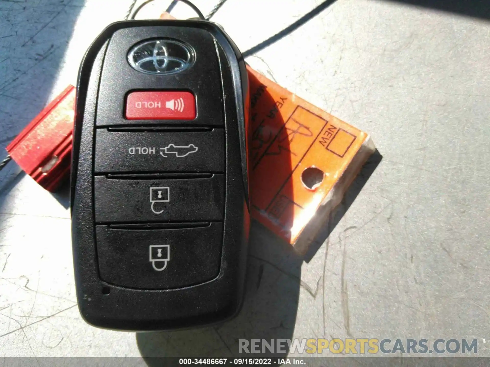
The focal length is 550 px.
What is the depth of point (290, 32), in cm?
17.0
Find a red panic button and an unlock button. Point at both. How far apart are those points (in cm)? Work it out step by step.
Red panic button: at (160, 105), depth ≈ 14.1 cm
Unlock button: at (159, 199), depth ≈ 13.5 cm
Offset across the image ≈ 2.4 cm
Depth offset = 14.1 - 13.5 = 0.6 cm
Straight-line distance = sqrt(offset across the image^2 + depth offset^2) = sqrt(2.4^2 + 0.6^2) = 2.5 cm
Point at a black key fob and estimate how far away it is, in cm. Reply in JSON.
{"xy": [159, 177], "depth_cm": 13.6}
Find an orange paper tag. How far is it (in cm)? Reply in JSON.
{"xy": [293, 154], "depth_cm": 15.3}
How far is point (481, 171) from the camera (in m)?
0.151
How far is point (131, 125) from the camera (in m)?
0.139
